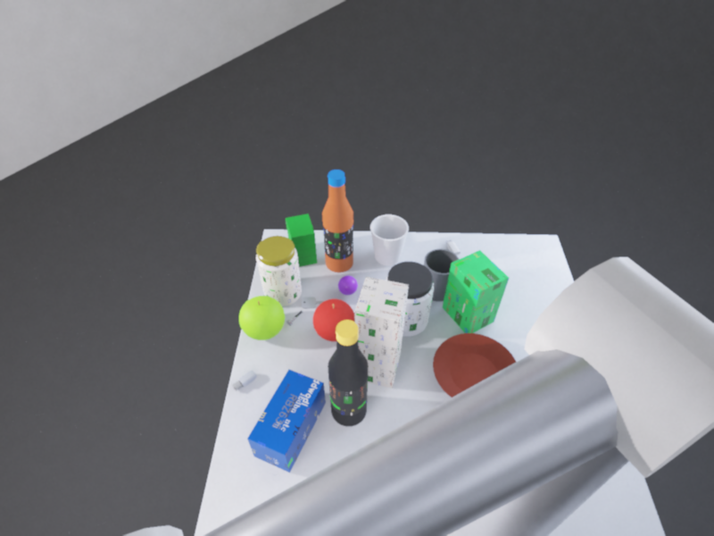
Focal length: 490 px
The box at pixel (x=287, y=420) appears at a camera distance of 74 centimetres.
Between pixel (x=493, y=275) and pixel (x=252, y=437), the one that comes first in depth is pixel (x=252, y=437).
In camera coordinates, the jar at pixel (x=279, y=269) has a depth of 89 centimetres.
